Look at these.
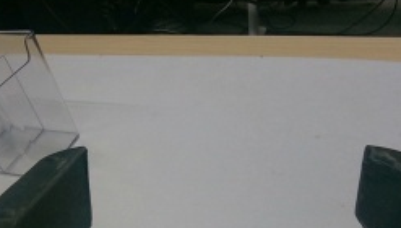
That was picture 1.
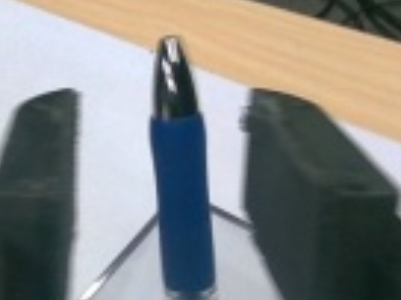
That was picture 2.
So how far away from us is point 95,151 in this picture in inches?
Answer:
12.0
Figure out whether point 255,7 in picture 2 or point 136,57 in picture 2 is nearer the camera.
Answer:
point 136,57 in picture 2
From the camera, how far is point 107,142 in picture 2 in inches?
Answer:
12.2
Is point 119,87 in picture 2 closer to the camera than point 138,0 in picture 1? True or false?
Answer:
true
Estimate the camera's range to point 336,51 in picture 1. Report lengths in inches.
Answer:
16.7
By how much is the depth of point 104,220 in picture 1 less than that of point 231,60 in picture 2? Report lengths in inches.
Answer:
5.6
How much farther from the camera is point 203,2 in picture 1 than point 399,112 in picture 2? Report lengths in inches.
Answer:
59.8
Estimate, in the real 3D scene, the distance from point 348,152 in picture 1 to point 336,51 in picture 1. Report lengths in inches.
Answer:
7.7
